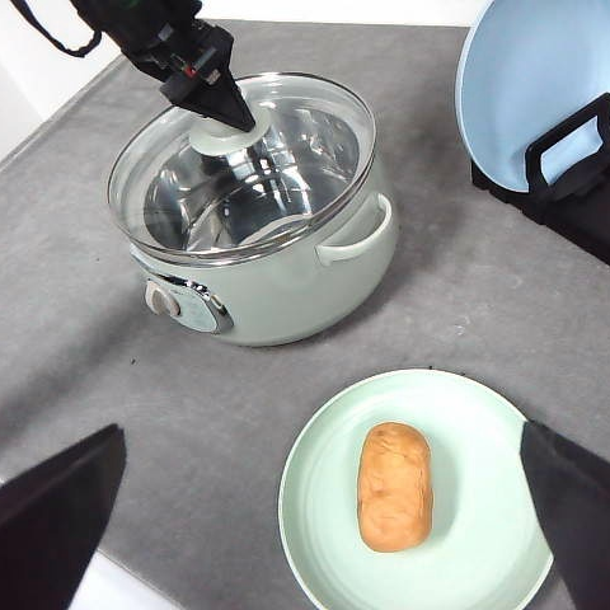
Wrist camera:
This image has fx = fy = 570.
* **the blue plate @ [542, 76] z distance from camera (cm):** 54.6
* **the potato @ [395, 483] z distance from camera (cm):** 39.4
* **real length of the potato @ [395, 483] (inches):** 3.5
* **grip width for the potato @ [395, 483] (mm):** 51
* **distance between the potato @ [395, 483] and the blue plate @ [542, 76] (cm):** 40.2
